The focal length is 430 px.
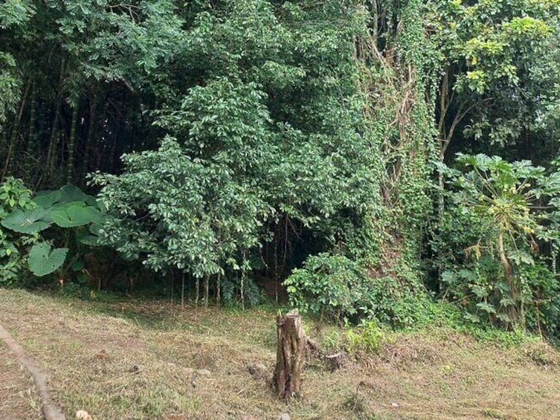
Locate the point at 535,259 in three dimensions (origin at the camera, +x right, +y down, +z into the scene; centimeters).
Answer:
(408, 79, 689)

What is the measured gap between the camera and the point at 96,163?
868cm

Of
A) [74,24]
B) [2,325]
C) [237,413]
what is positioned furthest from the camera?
[74,24]

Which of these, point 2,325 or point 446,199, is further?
point 446,199

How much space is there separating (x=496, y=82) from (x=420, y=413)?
6798mm

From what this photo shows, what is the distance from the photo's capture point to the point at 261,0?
20.0ft

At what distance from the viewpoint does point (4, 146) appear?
790cm

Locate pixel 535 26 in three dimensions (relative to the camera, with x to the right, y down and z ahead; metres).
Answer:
(4.27, -3.07, 7.23)

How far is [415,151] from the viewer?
762cm

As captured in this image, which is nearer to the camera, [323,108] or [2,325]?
[2,325]

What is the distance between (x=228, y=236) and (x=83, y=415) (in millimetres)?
3088

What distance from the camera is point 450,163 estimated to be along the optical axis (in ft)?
29.9

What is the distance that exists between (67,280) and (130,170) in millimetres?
2795

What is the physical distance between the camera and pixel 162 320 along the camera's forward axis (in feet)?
20.1

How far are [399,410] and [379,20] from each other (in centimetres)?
723

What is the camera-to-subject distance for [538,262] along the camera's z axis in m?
6.85

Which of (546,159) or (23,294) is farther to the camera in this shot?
(546,159)

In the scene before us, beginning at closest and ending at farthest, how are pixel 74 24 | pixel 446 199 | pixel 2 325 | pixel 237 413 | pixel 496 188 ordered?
1. pixel 237 413
2. pixel 2 325
3. pixel 74 24
4. pixel 496 188
5. pixel 446 199

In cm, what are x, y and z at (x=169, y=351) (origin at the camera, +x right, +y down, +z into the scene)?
(-115, 148, 453)

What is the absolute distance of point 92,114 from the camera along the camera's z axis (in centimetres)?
837

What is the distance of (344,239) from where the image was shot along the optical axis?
699 cm

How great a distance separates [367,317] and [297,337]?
335 centimetres

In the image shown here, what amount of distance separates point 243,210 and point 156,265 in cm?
127
